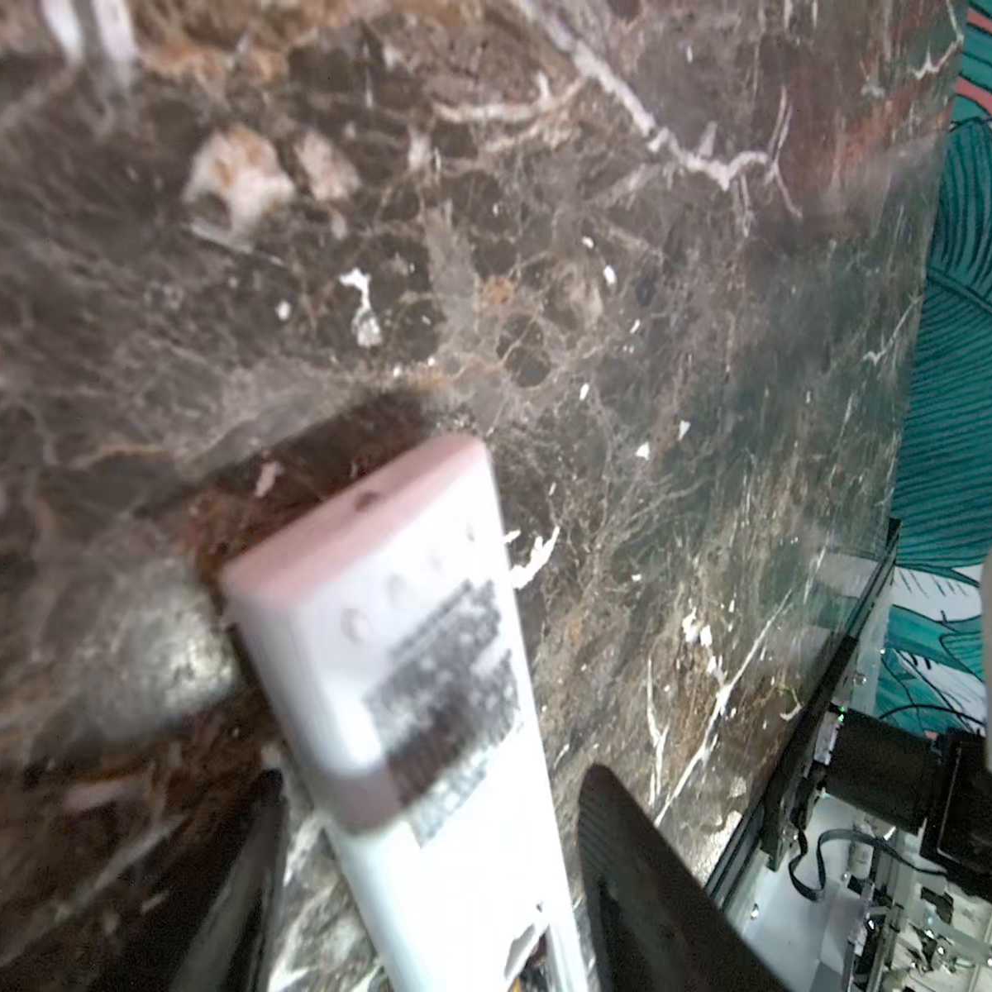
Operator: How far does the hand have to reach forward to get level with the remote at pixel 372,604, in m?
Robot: 0.005 metres.
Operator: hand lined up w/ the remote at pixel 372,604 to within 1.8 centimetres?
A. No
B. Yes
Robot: A. No
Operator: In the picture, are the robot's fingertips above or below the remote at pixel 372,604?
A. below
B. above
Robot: A. below
